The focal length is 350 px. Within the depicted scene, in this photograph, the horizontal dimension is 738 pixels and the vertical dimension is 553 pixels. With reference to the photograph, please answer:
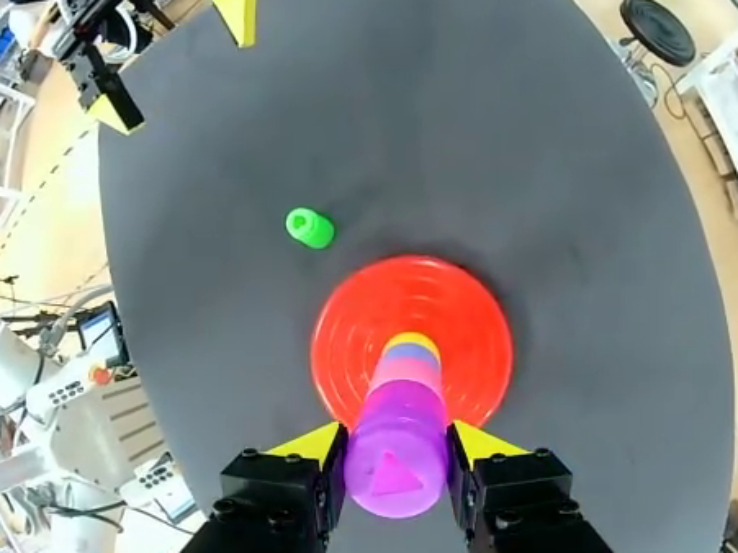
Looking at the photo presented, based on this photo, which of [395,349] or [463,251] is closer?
[395,349]

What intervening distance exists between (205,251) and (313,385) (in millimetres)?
176

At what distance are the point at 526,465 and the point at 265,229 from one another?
300 millimetres

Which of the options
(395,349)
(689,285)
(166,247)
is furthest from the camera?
(166,247)

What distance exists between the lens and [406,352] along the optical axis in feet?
0.681

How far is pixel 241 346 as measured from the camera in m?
0.320

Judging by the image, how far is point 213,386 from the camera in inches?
12.76

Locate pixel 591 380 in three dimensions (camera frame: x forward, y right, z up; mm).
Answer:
(261, 204, -95)

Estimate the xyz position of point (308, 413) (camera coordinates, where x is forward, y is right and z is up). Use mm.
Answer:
(305, -59, -127)

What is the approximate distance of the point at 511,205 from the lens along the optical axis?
0.934 feet

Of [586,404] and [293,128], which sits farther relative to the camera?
[293,128]

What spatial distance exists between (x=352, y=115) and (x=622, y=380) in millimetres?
369

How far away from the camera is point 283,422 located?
0.309 metres

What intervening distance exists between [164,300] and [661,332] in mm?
528

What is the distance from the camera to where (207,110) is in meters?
0.347

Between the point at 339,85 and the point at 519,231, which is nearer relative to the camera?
the point at 519,231

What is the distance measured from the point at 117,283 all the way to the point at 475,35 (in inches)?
20.22

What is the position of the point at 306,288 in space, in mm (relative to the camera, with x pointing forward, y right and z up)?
(311, -57, -11)

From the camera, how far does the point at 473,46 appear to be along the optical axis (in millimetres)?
299

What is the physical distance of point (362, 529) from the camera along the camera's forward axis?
0.289 metres

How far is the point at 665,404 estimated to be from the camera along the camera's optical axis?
0.793ft

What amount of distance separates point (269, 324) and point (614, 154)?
0.380 metres

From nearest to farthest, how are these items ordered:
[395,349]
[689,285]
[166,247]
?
[395,349]
[689,285]
[166,247]
